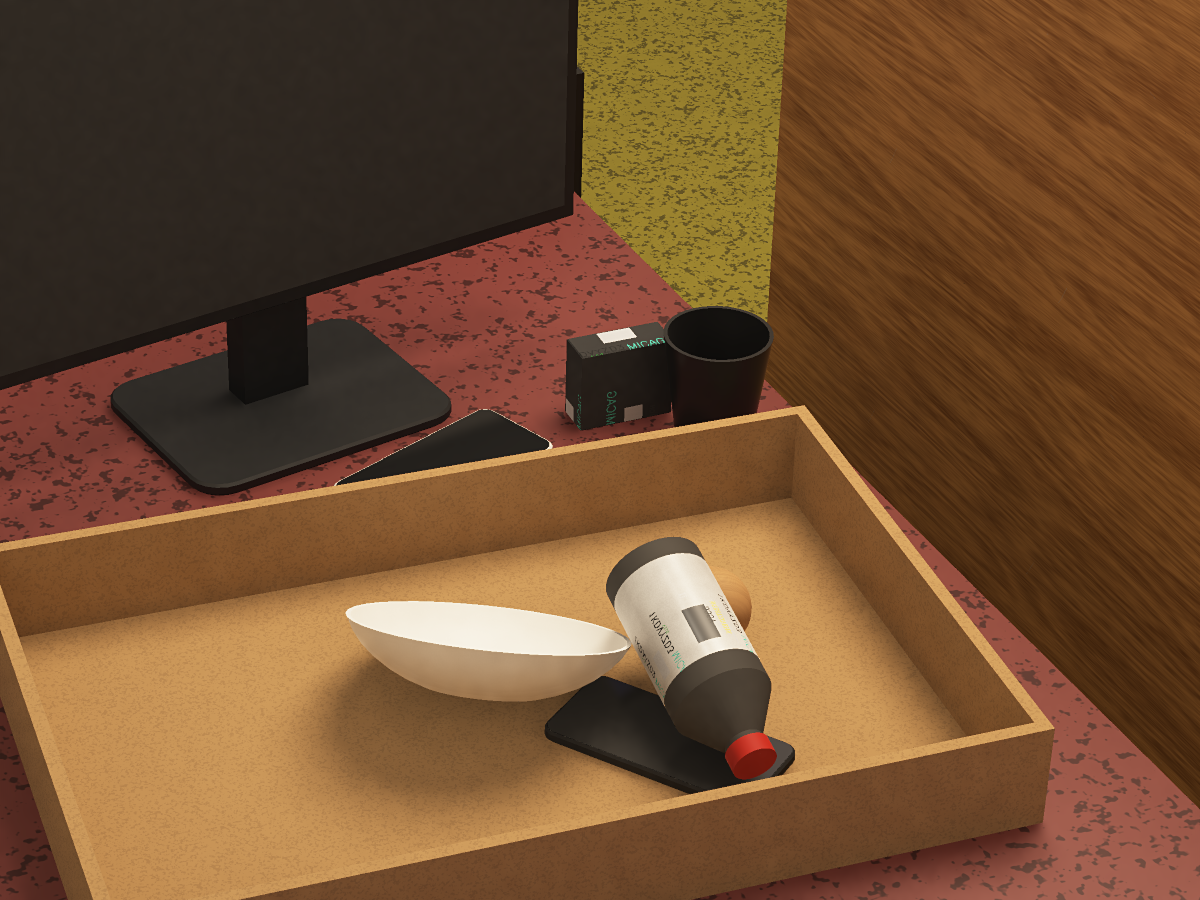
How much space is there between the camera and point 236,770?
2.053 meters

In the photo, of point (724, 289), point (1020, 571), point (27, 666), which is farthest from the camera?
point (724, 289)

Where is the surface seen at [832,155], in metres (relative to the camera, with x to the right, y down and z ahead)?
(0.199, -0.252, 2.740)

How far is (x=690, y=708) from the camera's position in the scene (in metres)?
2.031

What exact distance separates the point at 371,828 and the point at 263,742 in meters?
0.113

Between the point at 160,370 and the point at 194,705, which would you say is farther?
the point at 160,370

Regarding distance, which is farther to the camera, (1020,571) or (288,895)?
(1020,571)

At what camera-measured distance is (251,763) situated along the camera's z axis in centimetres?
205.9

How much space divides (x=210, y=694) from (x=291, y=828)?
0.151 meters

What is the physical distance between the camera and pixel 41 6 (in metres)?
2.137

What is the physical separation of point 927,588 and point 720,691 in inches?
7.21

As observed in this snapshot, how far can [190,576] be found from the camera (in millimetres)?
2190

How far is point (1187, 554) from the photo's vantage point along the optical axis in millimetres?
2377

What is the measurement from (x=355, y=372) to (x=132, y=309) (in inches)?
8.70

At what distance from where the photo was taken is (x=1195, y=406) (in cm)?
232.5

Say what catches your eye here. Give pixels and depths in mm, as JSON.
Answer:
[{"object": "cup", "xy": [716, 363], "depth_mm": 2330}, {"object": "bottle", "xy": [695, 651], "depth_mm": 2039}]

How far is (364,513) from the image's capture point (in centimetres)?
221.3

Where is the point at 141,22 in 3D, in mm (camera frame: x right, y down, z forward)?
(-313, -292, 2188)
